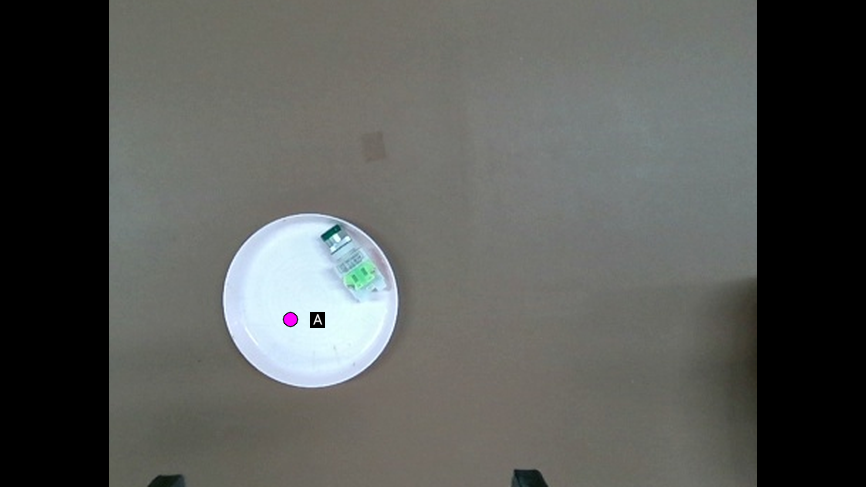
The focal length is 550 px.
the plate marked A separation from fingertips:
445 mm.
